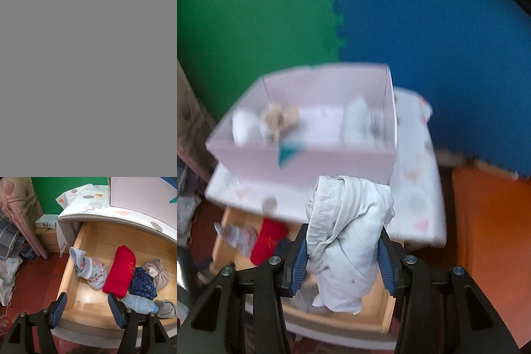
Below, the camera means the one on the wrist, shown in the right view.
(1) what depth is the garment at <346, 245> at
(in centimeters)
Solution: roughly 10.0 cm
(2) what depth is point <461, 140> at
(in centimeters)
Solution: roughly 53.3 cm
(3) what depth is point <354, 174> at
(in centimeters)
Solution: roughly 22.9 cm
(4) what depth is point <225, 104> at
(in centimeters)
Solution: roughly 52.9 cm
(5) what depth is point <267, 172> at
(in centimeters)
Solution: roughly 24.6 cm
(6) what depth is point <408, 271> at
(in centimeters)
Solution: roughly 7.0 cm
